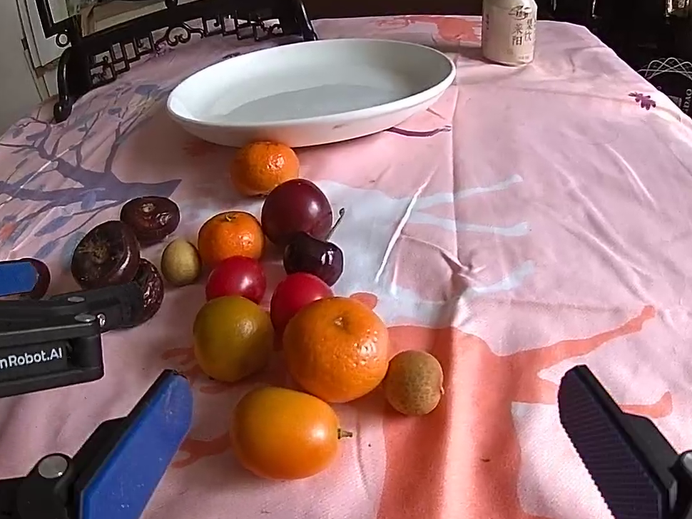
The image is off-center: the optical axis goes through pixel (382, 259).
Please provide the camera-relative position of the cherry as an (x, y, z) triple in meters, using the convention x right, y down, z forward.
(-0.032, 0.006, 0.211)
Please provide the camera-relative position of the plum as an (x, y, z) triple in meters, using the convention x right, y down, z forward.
(-0.043, -0.018, 0.228)
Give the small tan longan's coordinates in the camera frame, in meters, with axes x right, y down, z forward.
(0.014, 0.050, 0.159)
